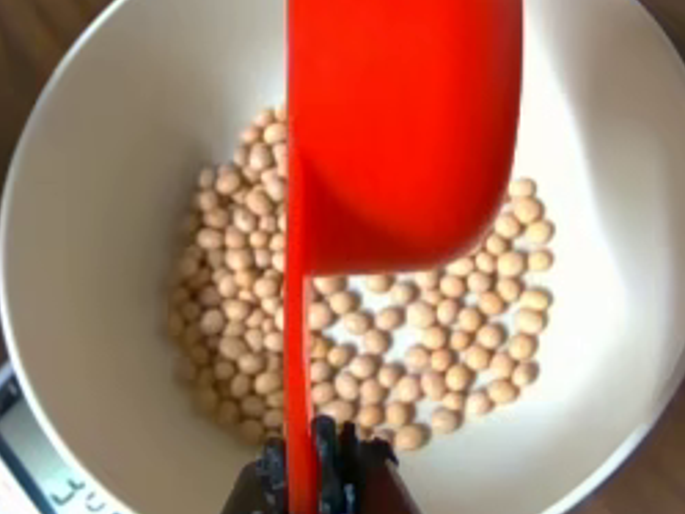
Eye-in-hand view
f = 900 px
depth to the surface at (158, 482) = 20.7 cm.
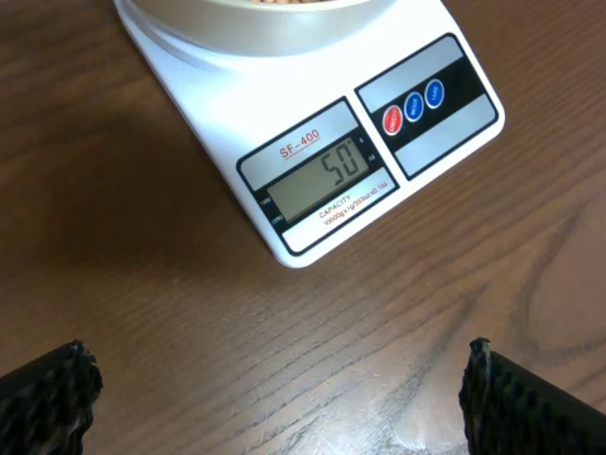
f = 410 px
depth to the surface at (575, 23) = 27.3 cm.
